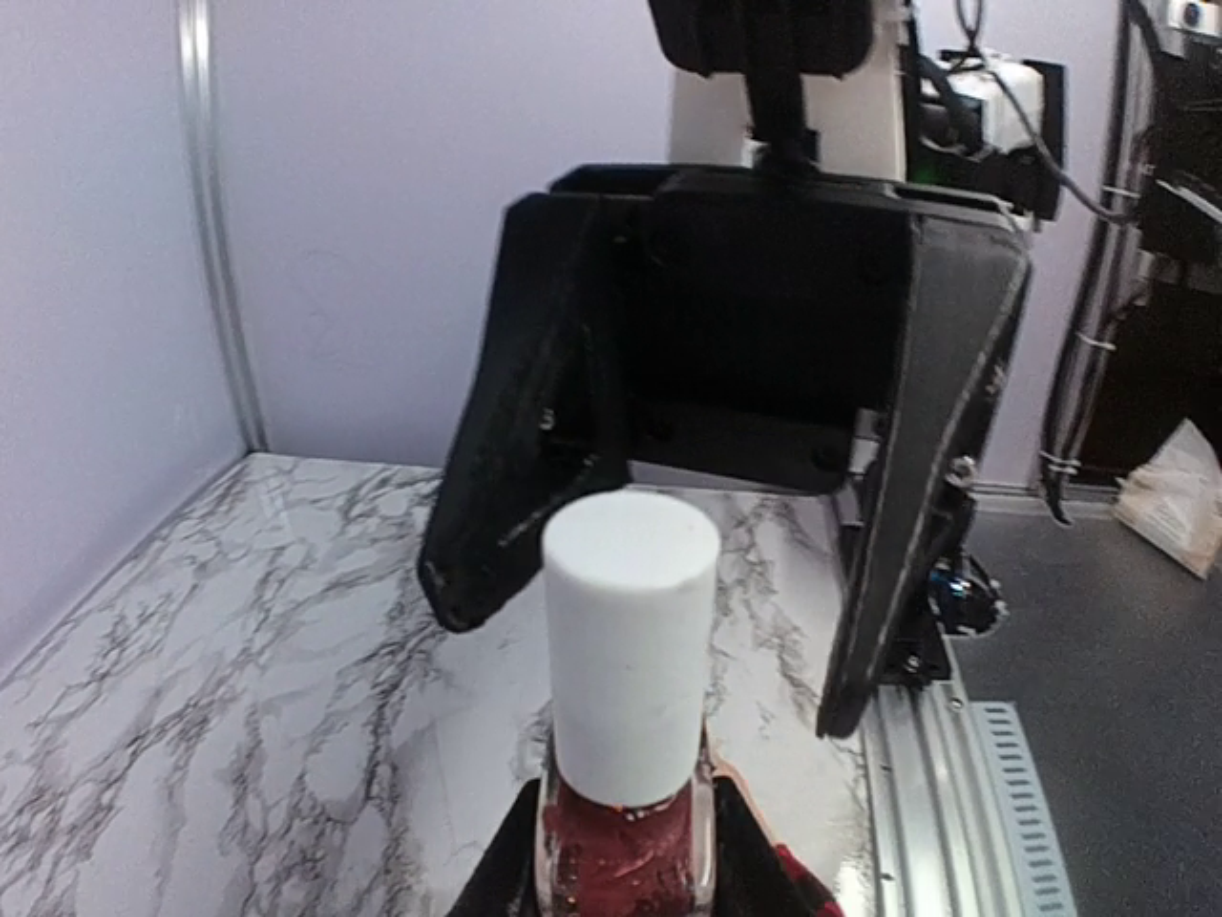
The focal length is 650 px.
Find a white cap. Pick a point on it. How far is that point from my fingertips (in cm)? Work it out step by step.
Where the fingertips would meet: pixel (628, 806), depth: about 9.3 cm
White cap: pixel (631, 554), depth: about 5.3 cm
Forward = object depth - fingertip depth = 5.3 - 9.3 = -4.0 cm
Right of the fingertips: about 0.0 cm
Down from the fingertips: about -4.6 cm
Distance = sqrt(forward^2 + right^2 + down^2) = sqrt((-4.0)^2 + 0.0^2 + (-4.6)^2) = 6.1 cm
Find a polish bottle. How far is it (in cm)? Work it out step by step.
Location: (625, 845)
Opposite edges: (552, 703), (701, 705)
Span in the image = sqrt((701 - 552)^2 + (705 - 703)^2) = 149 px
Physical span: about 1.4 cm
Depth = focal length * physical span / span in the image = 650 * 1.4 / 149 = 6.1 cm
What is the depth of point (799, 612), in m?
0.503
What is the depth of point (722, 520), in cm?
62.0
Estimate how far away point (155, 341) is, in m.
0.602
